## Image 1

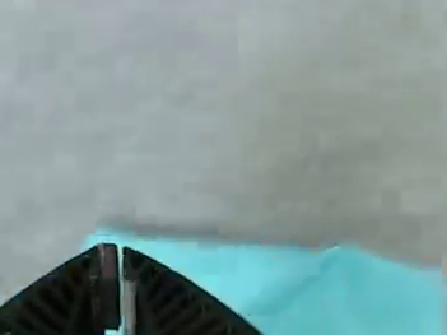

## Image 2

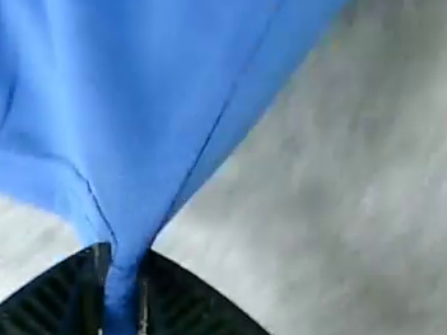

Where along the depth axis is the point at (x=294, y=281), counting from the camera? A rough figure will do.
0.25 meters.
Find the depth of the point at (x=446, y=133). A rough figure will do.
0.25 meters.
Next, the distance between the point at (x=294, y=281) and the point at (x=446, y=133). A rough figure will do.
0.09 meters.
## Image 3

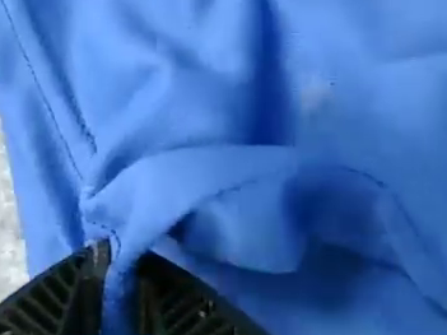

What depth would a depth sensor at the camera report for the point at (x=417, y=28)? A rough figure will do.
0.13 meters.
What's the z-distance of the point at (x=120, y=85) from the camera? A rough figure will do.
0.14 meters.
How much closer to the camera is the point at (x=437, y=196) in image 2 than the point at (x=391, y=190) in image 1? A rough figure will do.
0.06 meters.
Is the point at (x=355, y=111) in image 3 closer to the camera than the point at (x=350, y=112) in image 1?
Yes.
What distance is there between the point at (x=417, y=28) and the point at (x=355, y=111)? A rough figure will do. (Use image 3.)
0.02 meters.
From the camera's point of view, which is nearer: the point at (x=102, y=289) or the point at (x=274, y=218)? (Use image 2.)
The point at (x=102, y=289).
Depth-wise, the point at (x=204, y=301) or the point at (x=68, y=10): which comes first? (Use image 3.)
The point at (x=204, y=301).
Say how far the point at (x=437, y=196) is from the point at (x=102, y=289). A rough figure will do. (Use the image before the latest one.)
0.17 meters.
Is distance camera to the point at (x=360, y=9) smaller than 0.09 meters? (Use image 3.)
No.
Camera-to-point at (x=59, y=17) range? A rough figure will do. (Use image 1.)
0.27 meters.
